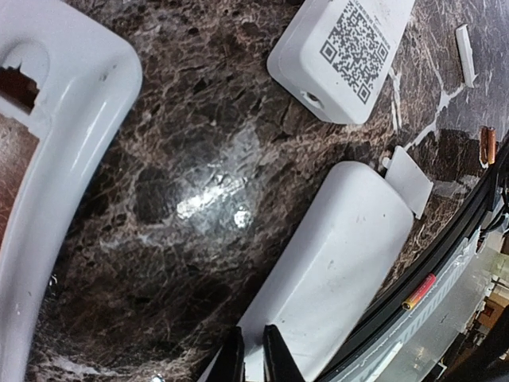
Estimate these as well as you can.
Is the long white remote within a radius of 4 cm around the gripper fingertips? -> nope
